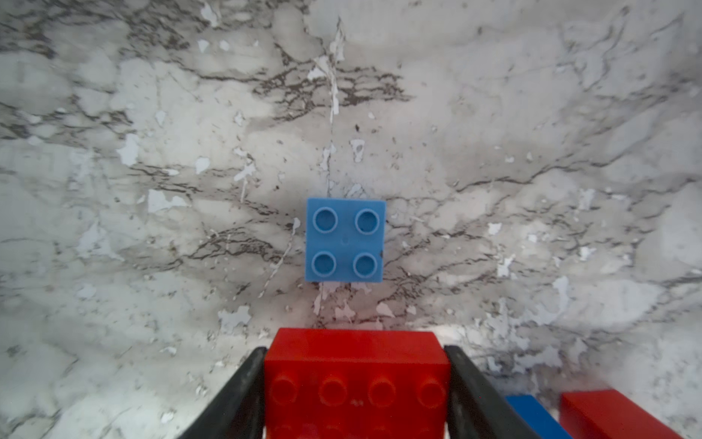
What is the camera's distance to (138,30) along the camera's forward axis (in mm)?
106

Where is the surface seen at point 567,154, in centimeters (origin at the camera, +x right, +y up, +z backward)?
(10.5, 2.9, -12.3)

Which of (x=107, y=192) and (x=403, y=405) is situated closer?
(x=403, y=405)

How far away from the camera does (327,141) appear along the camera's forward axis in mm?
115

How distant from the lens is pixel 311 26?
0.110 meters

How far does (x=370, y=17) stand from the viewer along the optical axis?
0.366ft

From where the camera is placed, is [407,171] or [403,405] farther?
[407,171]

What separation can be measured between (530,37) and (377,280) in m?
0.125

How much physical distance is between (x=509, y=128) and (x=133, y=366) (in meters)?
0.208

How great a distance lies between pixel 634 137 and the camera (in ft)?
0.406

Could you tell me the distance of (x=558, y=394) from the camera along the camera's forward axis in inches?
5.32

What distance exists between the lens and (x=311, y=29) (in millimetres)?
110

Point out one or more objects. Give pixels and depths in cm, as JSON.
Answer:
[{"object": "small blue square brick", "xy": [345, 240], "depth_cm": 10.0}, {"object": "long red lego brick", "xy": [356, 382], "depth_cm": 7.5}]

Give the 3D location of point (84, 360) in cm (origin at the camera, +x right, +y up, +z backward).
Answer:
(-12.6, -6.2, -11.8)

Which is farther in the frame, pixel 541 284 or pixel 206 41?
pixel 541 284

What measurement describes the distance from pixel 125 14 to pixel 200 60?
0.111 feet

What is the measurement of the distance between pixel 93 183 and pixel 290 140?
89 mm

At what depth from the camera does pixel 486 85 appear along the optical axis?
0.385ft
